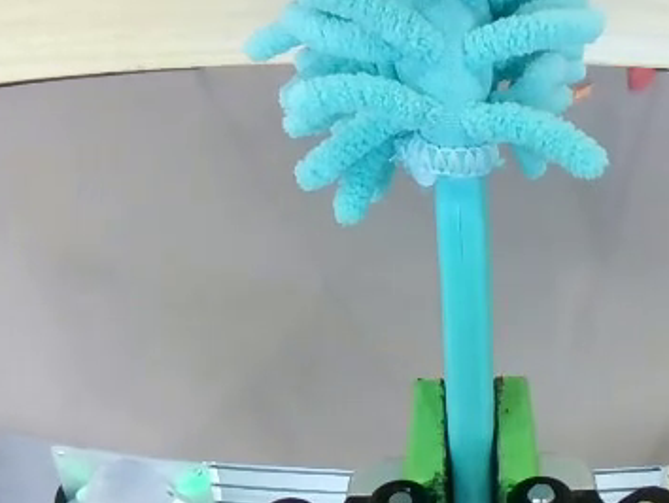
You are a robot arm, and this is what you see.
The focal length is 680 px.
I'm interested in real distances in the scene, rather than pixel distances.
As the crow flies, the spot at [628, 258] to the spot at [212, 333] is 15.4 inches.
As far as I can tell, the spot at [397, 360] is 24.6 inches from the camera.
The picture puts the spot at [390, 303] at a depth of 24.0 inches.
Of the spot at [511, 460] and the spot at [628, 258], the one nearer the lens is the spot at [511, 460].
